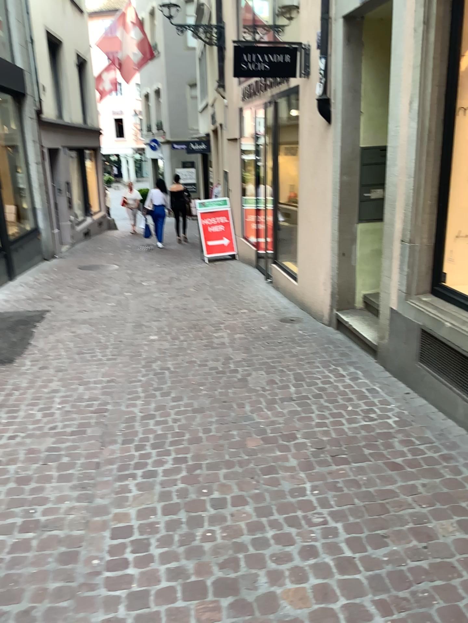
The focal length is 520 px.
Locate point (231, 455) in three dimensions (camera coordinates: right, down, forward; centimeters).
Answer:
(-1, 85, 292)

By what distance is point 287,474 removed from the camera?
2.70m

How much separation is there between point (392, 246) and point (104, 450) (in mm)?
2389

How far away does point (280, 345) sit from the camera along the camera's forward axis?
4.73 meters

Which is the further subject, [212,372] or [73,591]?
[212,372]

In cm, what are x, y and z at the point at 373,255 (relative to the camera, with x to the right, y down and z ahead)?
(125, -44, 462)

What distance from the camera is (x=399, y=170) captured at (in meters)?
3.54

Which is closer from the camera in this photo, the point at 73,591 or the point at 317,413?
the point at 73,591

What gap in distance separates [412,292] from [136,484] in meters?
2.21

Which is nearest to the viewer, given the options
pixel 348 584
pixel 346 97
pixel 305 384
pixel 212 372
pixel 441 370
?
pixel 348 584

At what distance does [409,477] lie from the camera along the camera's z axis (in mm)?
2600

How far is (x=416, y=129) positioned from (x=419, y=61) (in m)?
0.41

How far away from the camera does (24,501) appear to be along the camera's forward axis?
2.57m

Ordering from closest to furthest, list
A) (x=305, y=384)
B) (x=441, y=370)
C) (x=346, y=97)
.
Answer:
(x=441, y=370) < (x=305, y=384) < (x=346, y=97)

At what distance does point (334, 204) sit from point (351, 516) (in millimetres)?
3175

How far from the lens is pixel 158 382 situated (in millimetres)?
4023

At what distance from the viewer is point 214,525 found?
2.32 metres

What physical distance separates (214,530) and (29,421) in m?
1.75

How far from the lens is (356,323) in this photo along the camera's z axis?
15.7 ft

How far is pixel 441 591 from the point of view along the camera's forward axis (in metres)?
1.88

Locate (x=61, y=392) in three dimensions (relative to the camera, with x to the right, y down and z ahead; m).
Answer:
(-1.31, 0.66, 3.93)

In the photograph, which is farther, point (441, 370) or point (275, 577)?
point (441, 370)

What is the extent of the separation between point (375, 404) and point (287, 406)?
58cm
